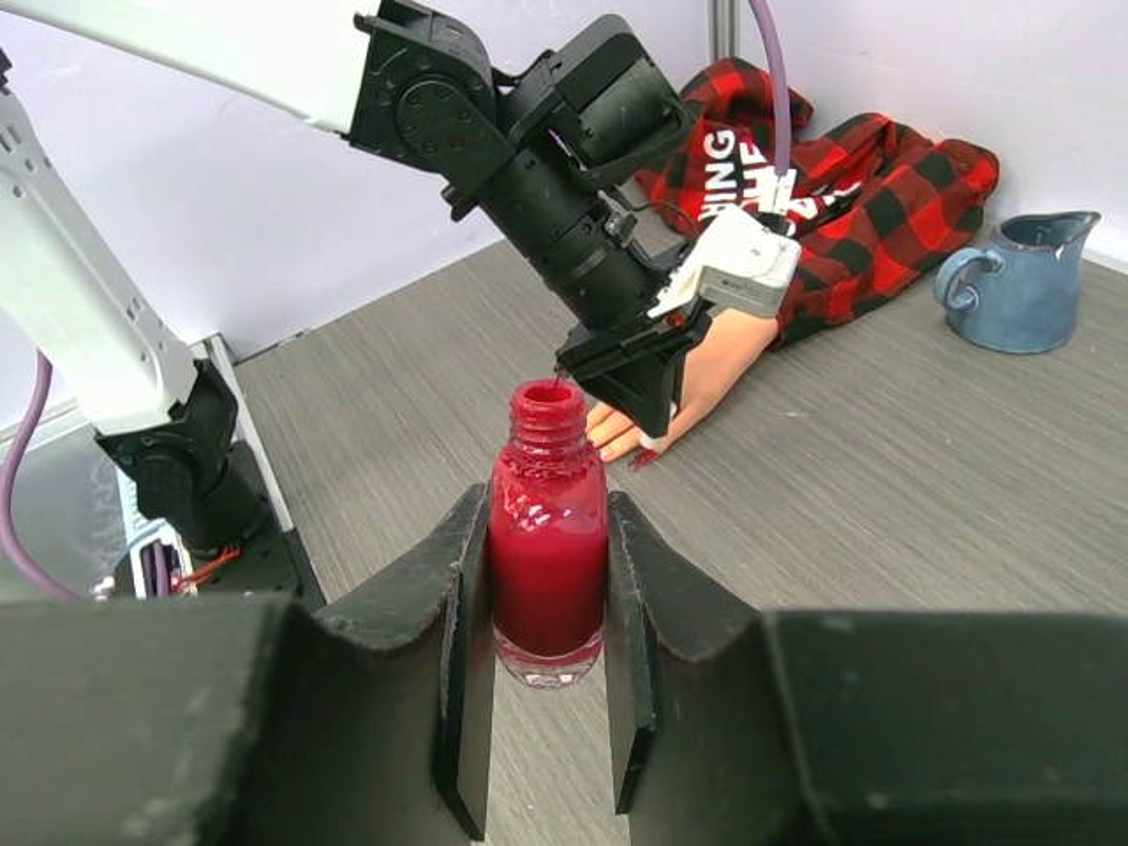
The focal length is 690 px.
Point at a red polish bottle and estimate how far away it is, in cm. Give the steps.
Pixel: (550, 476)
Endpoints: (489, 534), (607, 534)
Size in the image = 607 - 489 = 118 px
Real size ≈ 1.9 cm
Distance = focal length * real size / size in the image = 690 * 1.9 / 118 = 11.1 cm
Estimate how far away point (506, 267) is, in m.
0.768
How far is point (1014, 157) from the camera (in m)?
0.659
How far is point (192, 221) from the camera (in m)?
0.702
